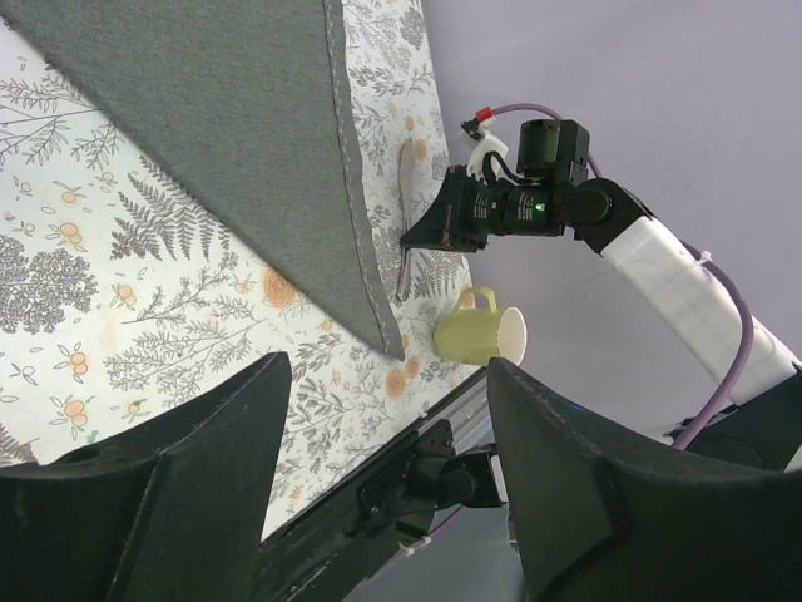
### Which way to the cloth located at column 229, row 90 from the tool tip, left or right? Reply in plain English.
Left, I think.

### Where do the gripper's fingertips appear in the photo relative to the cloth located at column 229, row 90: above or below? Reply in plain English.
In the photo, the gripper's fingertips are below the cloth located at column 229, row 90.

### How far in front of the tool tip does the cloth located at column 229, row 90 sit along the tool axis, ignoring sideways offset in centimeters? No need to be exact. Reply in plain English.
It's 37 cm.

